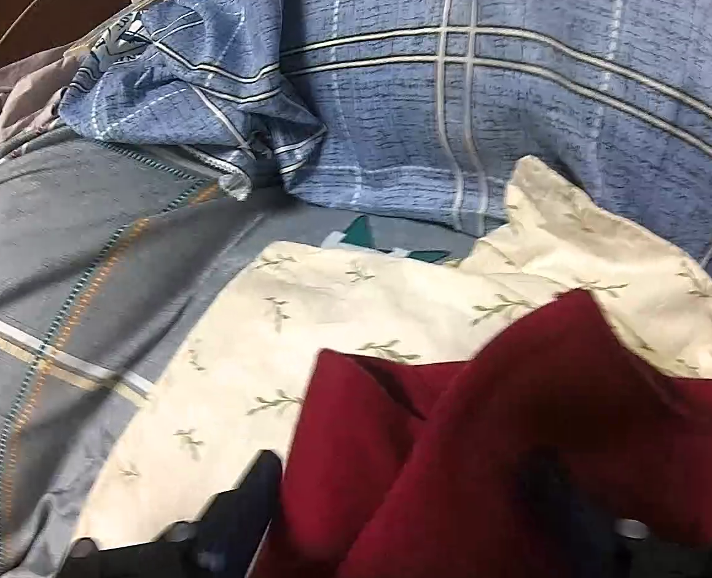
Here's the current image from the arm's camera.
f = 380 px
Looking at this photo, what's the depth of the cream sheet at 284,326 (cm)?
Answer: 18.4 centimetres.
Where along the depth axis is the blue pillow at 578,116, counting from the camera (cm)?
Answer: 13.4 centimetres.
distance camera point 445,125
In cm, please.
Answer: 18.1 centimetres.
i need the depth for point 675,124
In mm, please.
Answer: 106 millimetres.
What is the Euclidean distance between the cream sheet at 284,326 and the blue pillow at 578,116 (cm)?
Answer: 17.0 centimetres.
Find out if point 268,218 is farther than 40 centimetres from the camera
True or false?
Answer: False.
